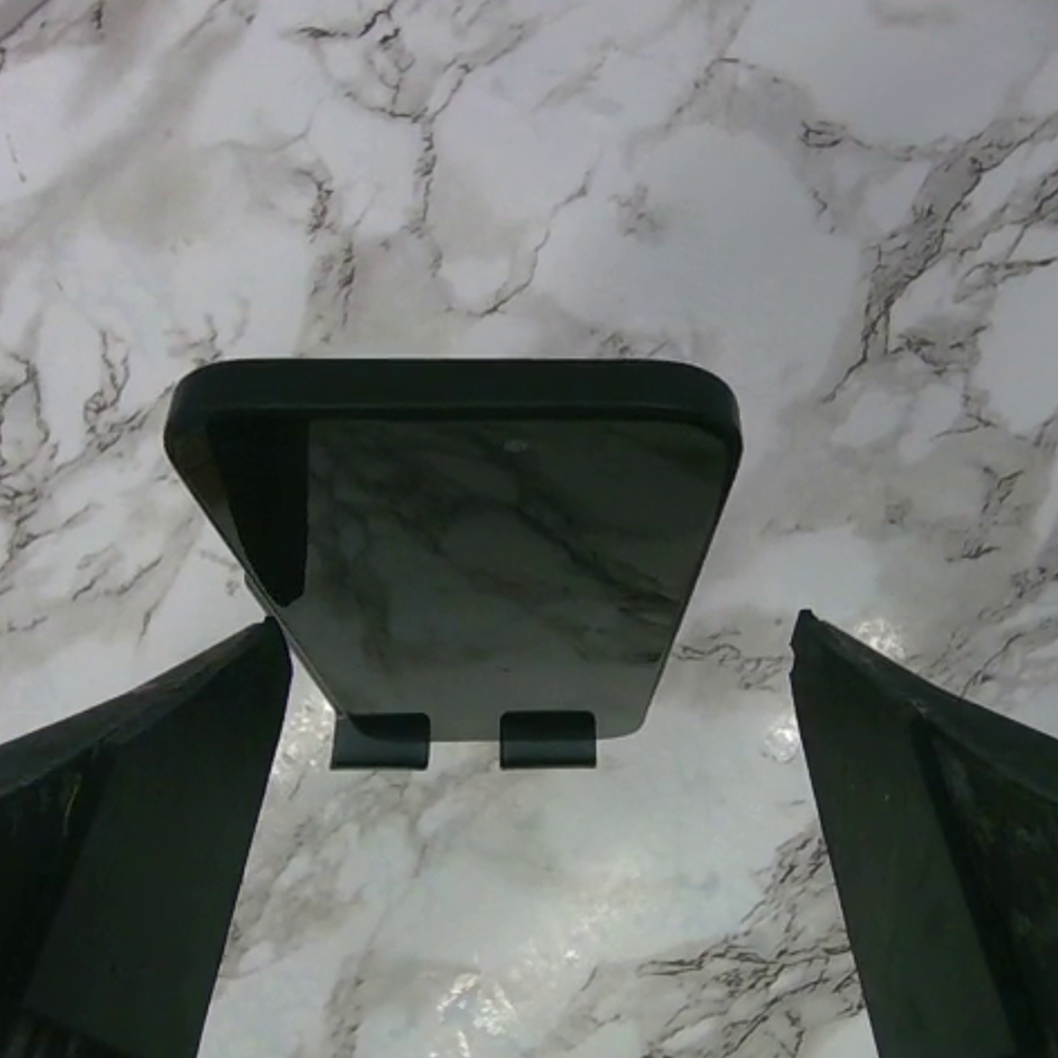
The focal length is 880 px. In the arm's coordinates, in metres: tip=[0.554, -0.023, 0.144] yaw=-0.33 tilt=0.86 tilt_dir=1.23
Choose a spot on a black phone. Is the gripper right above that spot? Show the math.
Black phone: pixel (469, 536)
Where the gripper would land: (538, 639)
Offset right in the image ≈ -0.009 m
Offset up in the image ≈ 0.019 m
Image right, in the arm's axes = (cos(yaw), sin(yaw)) = (cos(-0.33), sin(-0.33)) = (0.946, -0.324)
Image up, in the arm's axes = (-sin(yaw), cos(yaw)) = (0.324, 0.946)
Move = offset right * image right + offset up * image up = -0.009 * (0.946, -0.324) + 0.019 * (0.324, 0.946) = (-0.002, 0.021) m
Goal = tip + move = (0.554, -0.023) + (-0.002, 0.021) = (0.552, -0.002) m
Length of the move = sqrt((-0.002)^2 + 0.021^2) = 0.021 m
Lined up (within 0.02 m)? 0.021 >= 0.02, so no
